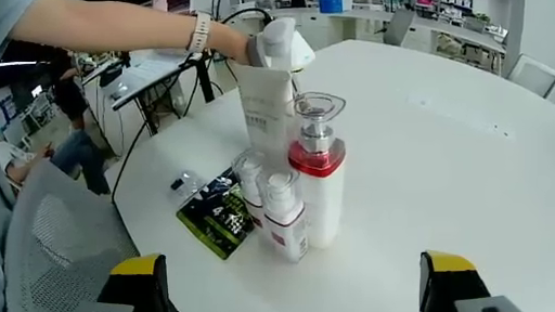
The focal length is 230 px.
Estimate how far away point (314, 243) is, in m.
0.225
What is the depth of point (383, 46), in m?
0.910
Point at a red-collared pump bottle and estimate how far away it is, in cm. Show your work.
Pixel: (319, 152)
Opposite edges: (297, 170), (344, 170)
Span in pixels = 344 − 297 = 47 px
True span ≈ 3.6 cm
Depth = focal length × true span ÷ span in pixels = 230 × 3.6 ÷ 47 = 17.6 cm
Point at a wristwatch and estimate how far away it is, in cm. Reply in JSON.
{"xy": [201, 35], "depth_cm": 25.2}
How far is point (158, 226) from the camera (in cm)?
27.1
